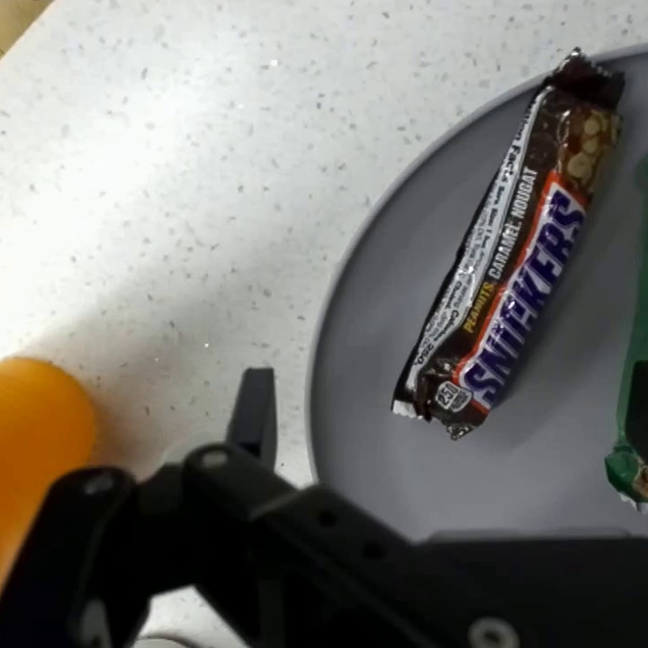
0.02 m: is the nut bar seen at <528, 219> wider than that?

Yes.

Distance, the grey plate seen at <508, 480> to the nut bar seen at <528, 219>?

Approx. 11.2 cm.

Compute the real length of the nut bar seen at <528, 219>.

Approx. 12.8 cm.

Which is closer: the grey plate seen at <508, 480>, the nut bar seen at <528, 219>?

The nut bar.

